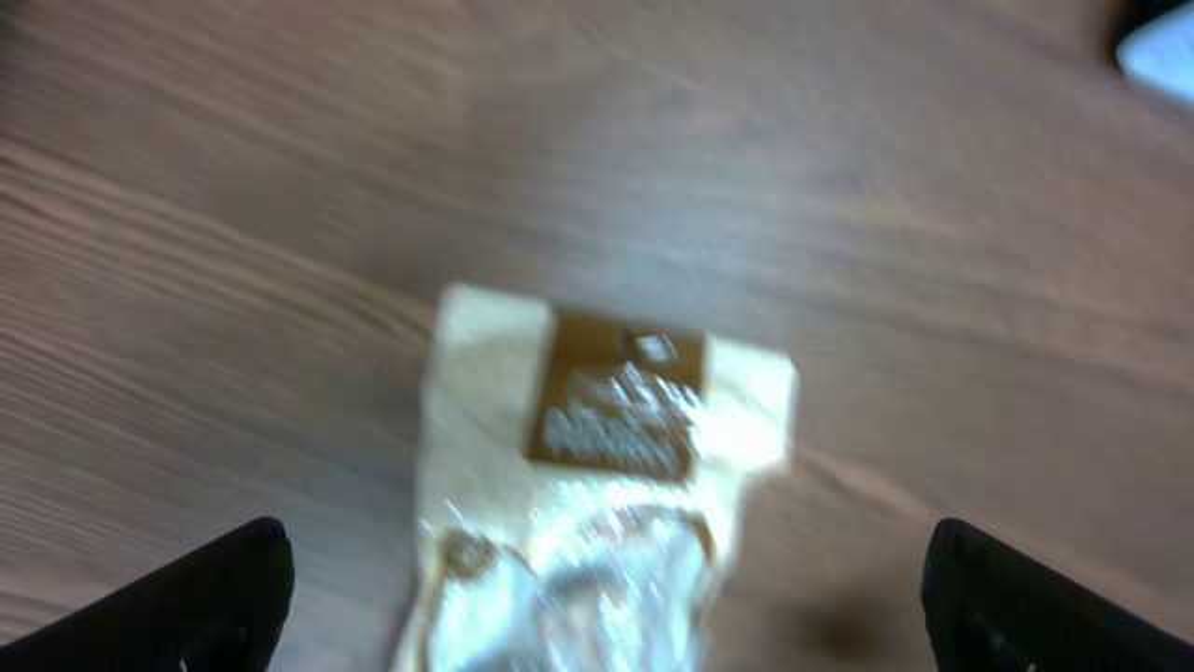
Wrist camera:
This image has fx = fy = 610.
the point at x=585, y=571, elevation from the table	2.2 cm
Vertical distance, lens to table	26.0 cm
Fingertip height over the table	17.0 cm
